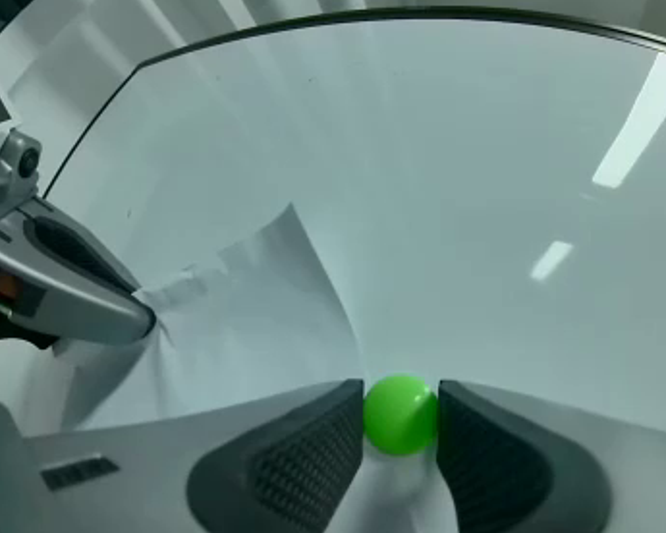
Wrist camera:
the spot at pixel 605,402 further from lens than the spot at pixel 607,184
No
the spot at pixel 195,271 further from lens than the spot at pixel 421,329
Yes
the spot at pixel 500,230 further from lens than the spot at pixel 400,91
No
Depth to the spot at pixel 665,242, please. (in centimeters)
About 7.9 cm
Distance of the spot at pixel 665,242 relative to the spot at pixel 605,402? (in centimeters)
About 7.9 cm
